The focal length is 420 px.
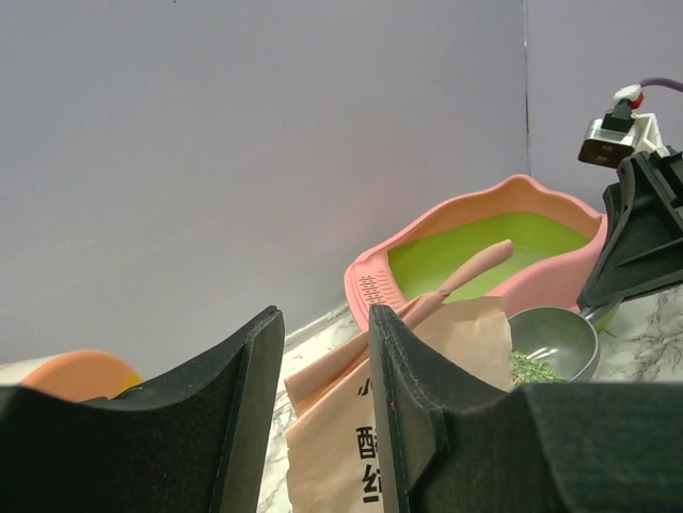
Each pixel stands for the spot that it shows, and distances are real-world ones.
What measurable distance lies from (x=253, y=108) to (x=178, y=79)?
0.324 ft

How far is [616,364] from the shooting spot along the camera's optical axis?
0.506 meters

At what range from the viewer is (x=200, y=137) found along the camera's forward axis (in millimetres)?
536

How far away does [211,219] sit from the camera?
0.579m

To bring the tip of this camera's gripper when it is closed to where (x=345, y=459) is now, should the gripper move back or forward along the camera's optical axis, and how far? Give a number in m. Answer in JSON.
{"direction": "forward", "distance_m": 0.117}

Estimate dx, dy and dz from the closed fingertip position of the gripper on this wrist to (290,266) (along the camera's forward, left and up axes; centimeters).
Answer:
(52.5, 8.1, 1.1)

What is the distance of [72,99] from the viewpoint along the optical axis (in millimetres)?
452

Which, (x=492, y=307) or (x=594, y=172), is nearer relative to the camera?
(x=492, y=307)

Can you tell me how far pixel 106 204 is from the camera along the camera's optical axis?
1.647 feet

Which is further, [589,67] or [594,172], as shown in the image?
[594,172]

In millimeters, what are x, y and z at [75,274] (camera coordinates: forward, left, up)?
(508, 331, -15)

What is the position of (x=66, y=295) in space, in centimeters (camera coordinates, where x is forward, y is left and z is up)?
(51.0, 34.3, -4.1)

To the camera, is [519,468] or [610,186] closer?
[519,468]

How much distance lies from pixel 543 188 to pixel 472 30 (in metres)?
0.316

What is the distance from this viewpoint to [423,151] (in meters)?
0.751

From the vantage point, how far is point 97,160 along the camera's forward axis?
0.483 metres

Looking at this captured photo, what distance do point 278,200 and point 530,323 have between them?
40.5 cm

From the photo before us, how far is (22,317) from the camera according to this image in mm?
493

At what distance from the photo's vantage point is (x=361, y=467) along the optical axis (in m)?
0.267

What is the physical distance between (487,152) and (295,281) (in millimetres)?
475

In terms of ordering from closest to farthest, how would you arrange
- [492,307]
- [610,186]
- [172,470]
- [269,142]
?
[172,470] < [492,307] < [610,186] < [269,142]

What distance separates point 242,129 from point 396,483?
55.3 centimetres

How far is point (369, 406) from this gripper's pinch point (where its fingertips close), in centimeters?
14.4

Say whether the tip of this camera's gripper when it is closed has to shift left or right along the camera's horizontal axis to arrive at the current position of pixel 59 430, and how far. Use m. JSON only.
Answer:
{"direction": "left", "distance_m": 0.018}

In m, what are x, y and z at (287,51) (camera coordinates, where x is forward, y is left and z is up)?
(0.563, 0.078, 0.284)

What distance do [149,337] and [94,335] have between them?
0.226ft

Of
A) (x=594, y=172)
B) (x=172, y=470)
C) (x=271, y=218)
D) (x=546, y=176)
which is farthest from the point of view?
(x=546, y=176)
